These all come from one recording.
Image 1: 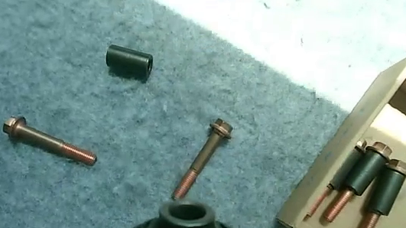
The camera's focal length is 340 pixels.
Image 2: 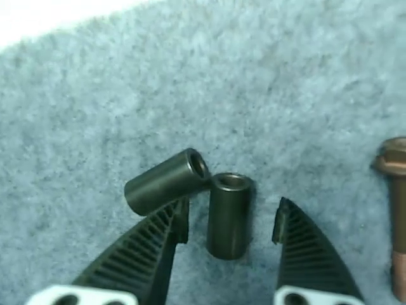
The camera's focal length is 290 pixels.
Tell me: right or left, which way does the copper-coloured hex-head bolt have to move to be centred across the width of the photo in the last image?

left

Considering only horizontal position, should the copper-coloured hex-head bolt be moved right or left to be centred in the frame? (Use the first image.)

right

